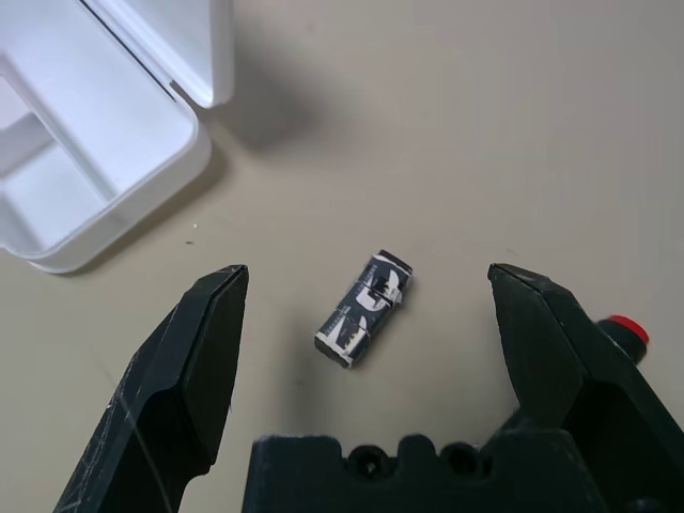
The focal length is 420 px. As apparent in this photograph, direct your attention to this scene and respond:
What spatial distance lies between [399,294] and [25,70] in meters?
0.200

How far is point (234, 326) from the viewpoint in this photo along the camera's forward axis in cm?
10.9

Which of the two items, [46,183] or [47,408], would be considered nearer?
[47,408]

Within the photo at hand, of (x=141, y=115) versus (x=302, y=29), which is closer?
(x=141, y=115)

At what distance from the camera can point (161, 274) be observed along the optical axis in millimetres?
163

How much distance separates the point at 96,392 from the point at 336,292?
0.300 ft

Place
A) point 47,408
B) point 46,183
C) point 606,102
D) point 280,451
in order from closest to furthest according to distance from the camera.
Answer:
point 280,451
point 47,408
point 46,183
point 606,102

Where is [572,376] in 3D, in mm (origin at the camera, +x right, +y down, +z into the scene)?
(45, 23, 79)

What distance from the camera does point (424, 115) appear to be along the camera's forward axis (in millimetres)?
194

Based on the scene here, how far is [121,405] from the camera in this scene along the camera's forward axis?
72mm

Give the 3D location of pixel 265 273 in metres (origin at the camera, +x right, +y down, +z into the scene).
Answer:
(-0.027, 0.007, 0.164)

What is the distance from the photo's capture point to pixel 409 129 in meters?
0.190

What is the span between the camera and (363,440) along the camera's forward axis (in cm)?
14.2

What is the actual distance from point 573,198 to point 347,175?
9.7cm

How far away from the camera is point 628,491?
0.228 ft

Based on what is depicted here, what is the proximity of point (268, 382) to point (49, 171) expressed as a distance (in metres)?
0.128

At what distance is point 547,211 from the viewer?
176mm

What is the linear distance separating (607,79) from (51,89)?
0.263m

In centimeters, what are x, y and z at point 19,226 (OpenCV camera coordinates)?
(-12.6, -1.2, 16.5)

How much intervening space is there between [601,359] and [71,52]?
0.794 feet

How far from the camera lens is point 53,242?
16.3cm

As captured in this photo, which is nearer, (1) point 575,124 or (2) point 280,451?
(2) point 280,451

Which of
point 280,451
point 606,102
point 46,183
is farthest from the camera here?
point 606,102
